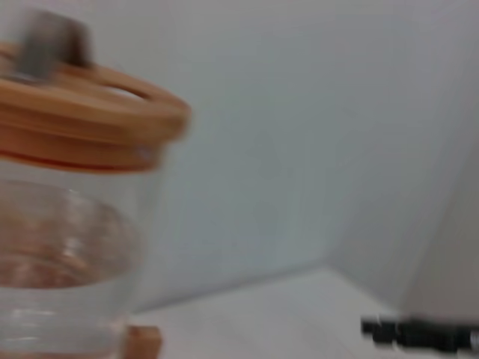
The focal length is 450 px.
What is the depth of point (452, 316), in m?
1.02
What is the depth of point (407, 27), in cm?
75.5
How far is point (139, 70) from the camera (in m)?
0.47
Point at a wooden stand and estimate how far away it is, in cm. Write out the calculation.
Location: (144, 339)
Edge pixels: (126, 342), (162, 342)
Size in pixels = 162 − 126 = 36 px
Actual size ≈ 2.7 cm
Distance = focal length × actual size ÷ size in pixels = 450 × 2.7 ÷ 36 = 33.8 cm
